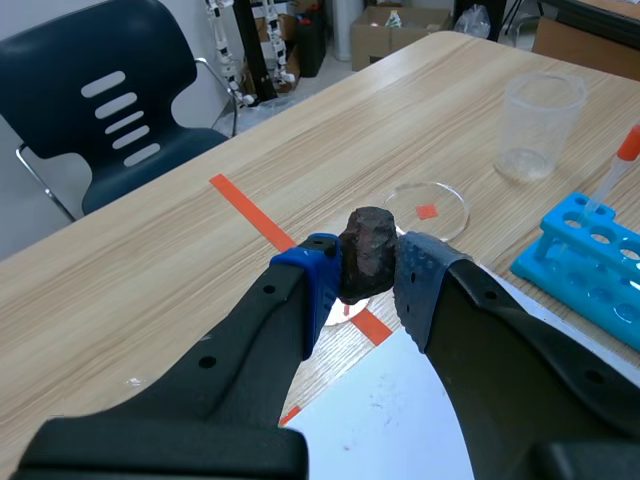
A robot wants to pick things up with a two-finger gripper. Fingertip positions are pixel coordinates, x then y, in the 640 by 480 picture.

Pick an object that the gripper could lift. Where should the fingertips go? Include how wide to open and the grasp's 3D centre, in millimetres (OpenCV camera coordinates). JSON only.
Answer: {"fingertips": [[493, 108], [585, 122]], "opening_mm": 90, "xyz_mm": [226, -140, 412]}

